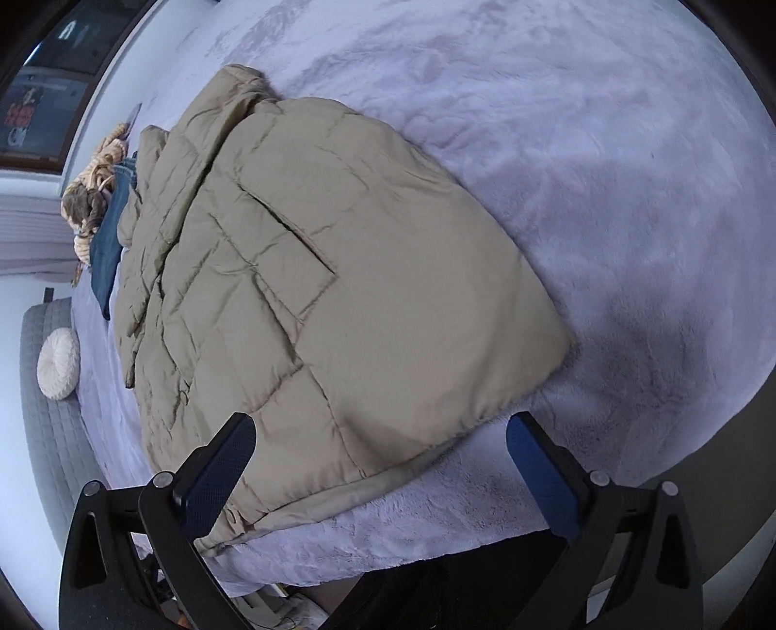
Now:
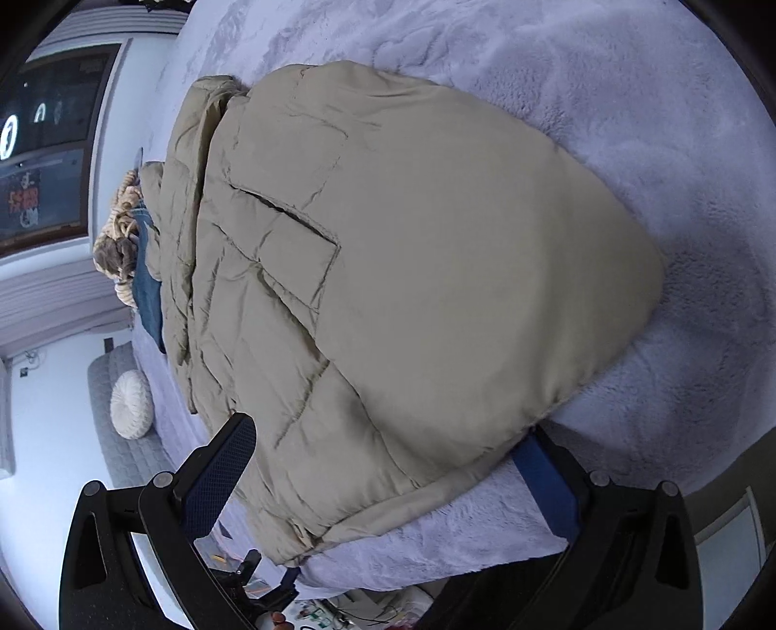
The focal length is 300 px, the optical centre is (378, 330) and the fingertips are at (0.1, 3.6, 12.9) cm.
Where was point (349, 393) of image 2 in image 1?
[318, 394]
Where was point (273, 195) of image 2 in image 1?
[283, 211]
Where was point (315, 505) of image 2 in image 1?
[261, 489]
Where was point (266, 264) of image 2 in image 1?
[262, 270]
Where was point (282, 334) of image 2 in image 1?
[264, 334]
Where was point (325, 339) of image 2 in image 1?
[305, 347]
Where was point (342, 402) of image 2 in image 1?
[309, 400]
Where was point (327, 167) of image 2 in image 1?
[342, 208]
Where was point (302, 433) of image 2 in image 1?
[261, 423]
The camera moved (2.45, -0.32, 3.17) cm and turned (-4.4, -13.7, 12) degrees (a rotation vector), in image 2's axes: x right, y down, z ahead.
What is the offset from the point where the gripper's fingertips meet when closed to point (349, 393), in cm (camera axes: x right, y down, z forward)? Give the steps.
Match in image 1: (318, 394)
Lens distortion: small
Corrected for the turn = (318, 394) rotated by (4.4, 13.7, -12) degrees = (402, 373)
Shift in x = 402 − 349 = 53 px
Pixels from centre = 402 − 378 = 24 px
Depth = (focal length × move right − pixels from centre × move ahead) ÷ shift = (300 × 2.45 − 24 × 3.17) ÷ 53 = (735 − 76.08) ÷ 53 = 658.92 ÷ 53 = 12.4 cm
Right of the camera = (x − centre x) × depth ÷ focal length = (349 − 378) × 12.4 ÷ 300 = -1.2 cm
Down from the camera = (y − centre y) × depth ÷ focal length = (393 − 330) × 12.4 ÷ 300 = 2.6 cm
From the fingertips = (right, down, depth) − fingertips = (-1.2, 2.6, 12.4) − (0.1, 3.6, 12.9) = (-1.3, -1.0, -0.5) cm
Is that point where the fingertips would close? maybe
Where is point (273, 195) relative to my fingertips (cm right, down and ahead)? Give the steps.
Match in image 1: (283, 211)
Lens distortion: large, but it mostly cancels out here
Corrected for the turn = (283, 211) rotated by (4.4, 13.7, -12) degrees = (331, 206)
Shift in x = 331 − 273 = 58 px
Pixels from centre = 331 − 378 = -47 px
Depth = (focal length × move right − pixels from centre × move ahead) ÷ shift = (300 × 2.45 − (-47) × 3.17) ÷ 58 = (735 − (-148.99)) ÷ 58 = 883.99 ÷ 58 = 15.2 cm
Right of the camera ≈ -6.0 cm
Down from the camera ≈ -7.8 cm
From the fingertips = (right, down, depth) − fingertips = (-6.0, -7.8, 15.2) − (0.1, 3.6, 12.9) = (-6.1, -11.4, 2.3) cm
Is that point where the fingertips would close? no
